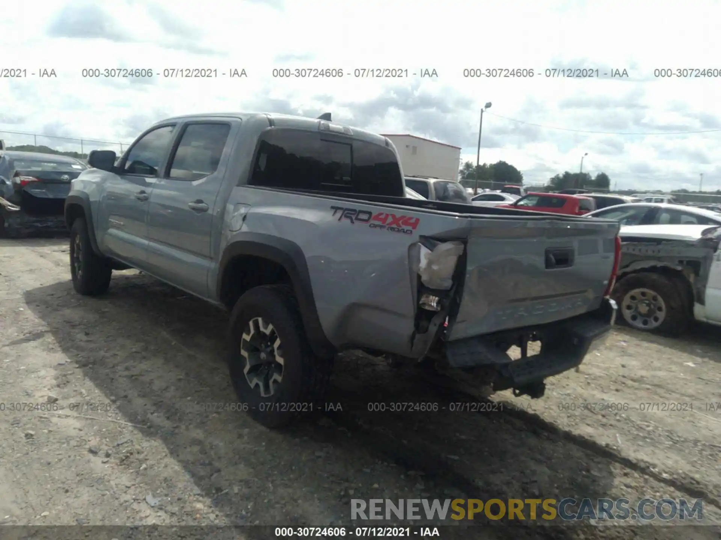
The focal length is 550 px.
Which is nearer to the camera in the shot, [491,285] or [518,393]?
[491,285]

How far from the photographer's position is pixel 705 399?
15.1 ft

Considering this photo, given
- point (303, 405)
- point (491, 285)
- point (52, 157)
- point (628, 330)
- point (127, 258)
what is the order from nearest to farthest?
1. point (491, 285)
2. point (303, 405)
3. point (127, 258)
4. point (628, 330)
5. point (52, 157)

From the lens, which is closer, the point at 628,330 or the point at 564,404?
the point at 564,404

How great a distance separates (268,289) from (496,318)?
4.79 ft

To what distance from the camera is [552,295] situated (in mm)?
3229

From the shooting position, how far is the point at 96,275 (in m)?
6.13

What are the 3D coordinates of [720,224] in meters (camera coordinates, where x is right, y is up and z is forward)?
(5.14, 0.65, 7.80)

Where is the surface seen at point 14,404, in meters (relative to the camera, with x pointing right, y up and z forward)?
(-2.37, -0.92, 3.74)

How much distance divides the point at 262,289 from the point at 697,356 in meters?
4.78

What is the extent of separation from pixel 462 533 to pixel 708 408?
2.88 meters

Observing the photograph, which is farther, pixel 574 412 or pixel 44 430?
pixel 574 412

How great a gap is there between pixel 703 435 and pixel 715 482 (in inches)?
26.5

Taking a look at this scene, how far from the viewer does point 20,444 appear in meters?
3.28

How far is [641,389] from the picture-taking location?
15.6 feet

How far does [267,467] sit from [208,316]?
3.05 meters

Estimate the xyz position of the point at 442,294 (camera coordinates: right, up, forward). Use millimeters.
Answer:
(395, -120, 2631)

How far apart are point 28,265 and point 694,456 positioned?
333 inches

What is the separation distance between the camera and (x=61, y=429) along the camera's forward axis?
3.46 meters

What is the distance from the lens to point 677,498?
315 centimetres

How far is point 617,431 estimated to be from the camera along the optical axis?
389cm

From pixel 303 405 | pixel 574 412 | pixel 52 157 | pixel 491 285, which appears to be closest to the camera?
pixel 491 285

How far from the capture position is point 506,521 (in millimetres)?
2840
